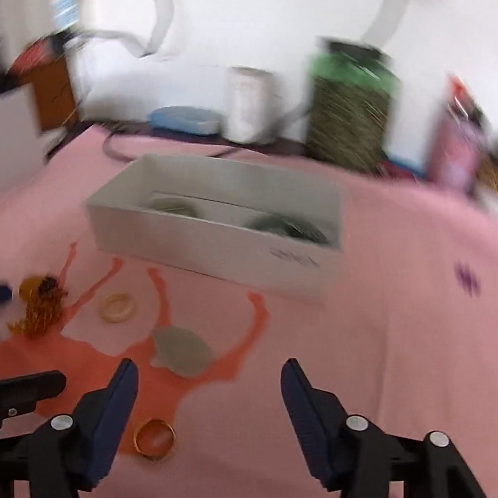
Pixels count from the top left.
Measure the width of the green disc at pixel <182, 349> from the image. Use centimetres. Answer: Probably around 3.7 cm.
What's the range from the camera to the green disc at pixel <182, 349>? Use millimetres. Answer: I'd estimate 168 mm.
